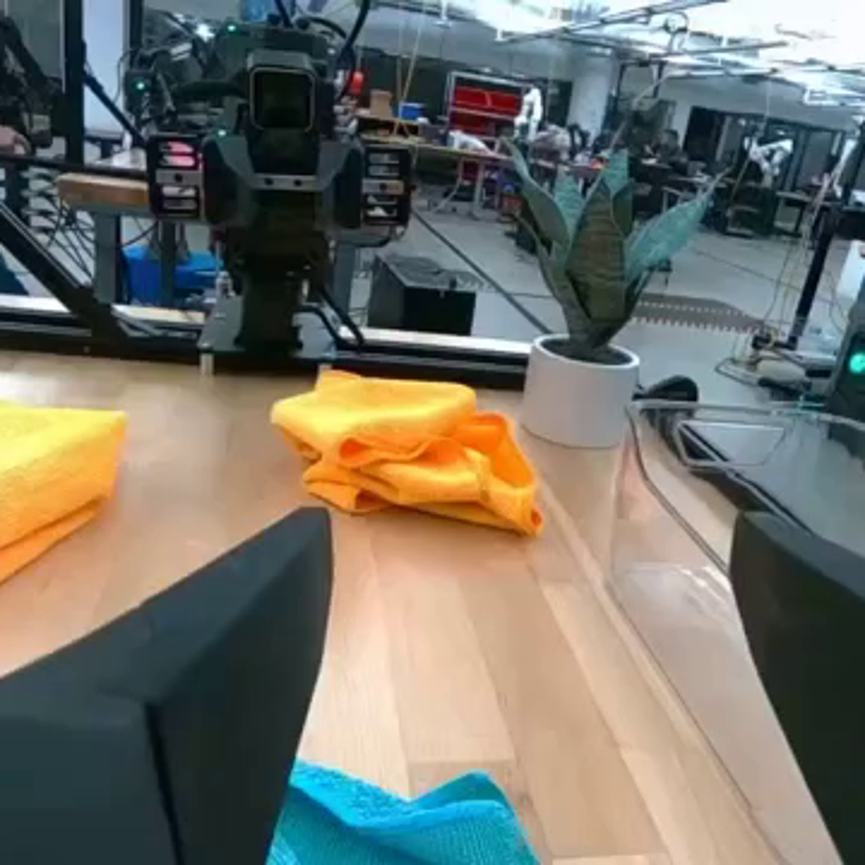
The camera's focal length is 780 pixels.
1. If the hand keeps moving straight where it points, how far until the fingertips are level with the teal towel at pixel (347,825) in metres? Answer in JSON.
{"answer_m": 0.084}
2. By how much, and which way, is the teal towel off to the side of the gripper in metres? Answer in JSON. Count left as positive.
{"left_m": 0.045}
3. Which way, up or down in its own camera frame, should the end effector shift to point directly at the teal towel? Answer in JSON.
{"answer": "down"}
